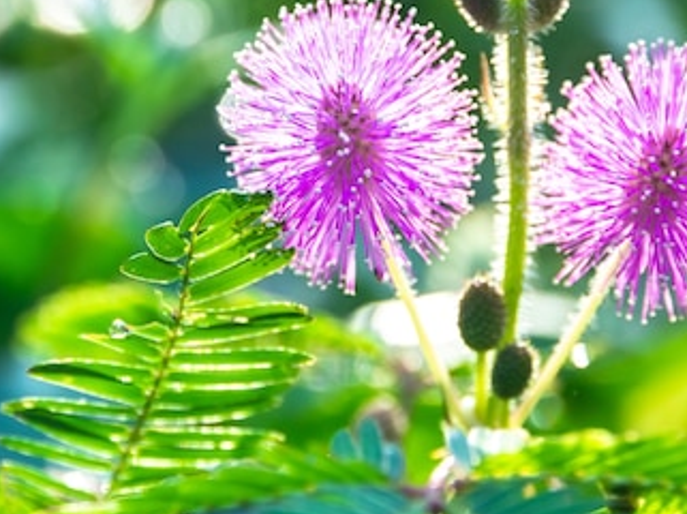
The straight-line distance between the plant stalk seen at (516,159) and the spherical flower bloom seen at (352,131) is 11 millimetres.
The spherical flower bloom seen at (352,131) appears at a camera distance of 196 millimetres.
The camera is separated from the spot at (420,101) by 197 millimetres.
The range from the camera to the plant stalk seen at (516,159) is 197 millimetres.
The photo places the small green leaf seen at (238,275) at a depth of 193 millimetres.
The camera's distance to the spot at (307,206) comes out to 196 millimetres.
